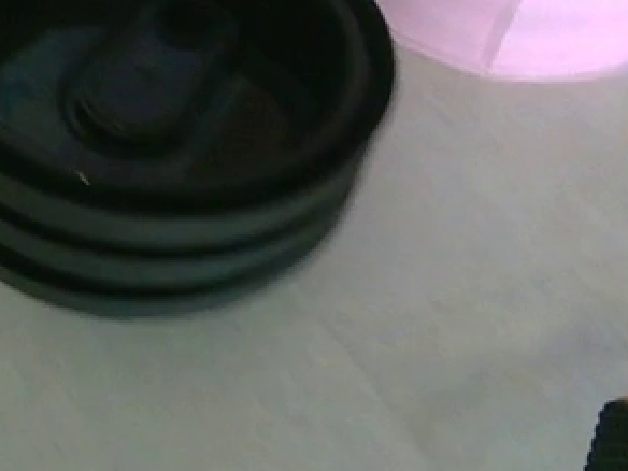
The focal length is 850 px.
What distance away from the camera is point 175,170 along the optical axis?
0.495 feet

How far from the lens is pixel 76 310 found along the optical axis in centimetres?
14.6

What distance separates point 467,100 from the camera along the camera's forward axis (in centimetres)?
20.7

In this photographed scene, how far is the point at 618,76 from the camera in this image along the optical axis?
8.49 inches

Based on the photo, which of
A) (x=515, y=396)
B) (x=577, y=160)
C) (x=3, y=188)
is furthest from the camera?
(x=577, y=160)

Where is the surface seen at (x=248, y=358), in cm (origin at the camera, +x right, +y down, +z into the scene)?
(-1.3, 2.4, 17.0)

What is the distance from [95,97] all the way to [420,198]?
0.076 m

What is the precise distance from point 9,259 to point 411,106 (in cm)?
10.5

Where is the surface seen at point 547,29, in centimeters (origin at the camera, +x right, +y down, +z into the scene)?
(5.2, -4.7, 19.6)

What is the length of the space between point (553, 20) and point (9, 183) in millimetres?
128

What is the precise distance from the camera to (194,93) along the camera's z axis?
16.0 centimetres

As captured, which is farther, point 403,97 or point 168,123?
point 403,97

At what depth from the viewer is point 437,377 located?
0.174 m

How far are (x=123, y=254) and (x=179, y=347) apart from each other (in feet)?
0.140

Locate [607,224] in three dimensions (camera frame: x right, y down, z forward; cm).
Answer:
(6.2, -0.3, 19.5)

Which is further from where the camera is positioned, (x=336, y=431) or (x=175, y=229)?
(x=336, y=431)

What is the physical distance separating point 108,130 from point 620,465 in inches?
3.79

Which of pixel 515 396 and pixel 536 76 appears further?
pixel 536 76

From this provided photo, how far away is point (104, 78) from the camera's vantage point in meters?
0.158

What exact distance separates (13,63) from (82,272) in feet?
0.155

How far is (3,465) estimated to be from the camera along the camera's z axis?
0.506 ft

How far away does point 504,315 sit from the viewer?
0.182 metres

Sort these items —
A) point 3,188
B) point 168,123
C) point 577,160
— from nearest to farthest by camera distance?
point 3,188
point 168,123
point 577,160
